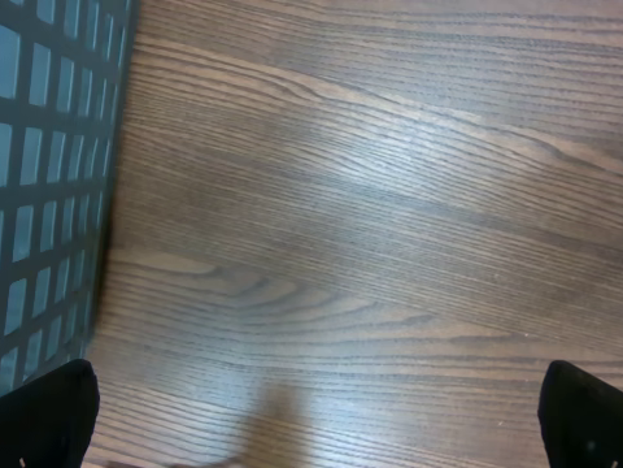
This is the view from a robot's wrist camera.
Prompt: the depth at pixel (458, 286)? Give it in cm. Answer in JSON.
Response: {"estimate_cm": 35.0}

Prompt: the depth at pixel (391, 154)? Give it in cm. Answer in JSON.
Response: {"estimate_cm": 33.4}

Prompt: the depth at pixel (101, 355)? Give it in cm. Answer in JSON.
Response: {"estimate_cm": 36.0}

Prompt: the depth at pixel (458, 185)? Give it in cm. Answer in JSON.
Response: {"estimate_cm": 33.7}

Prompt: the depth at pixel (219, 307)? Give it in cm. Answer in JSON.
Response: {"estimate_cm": 35.3}

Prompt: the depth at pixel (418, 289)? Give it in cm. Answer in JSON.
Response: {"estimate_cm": 35.0}

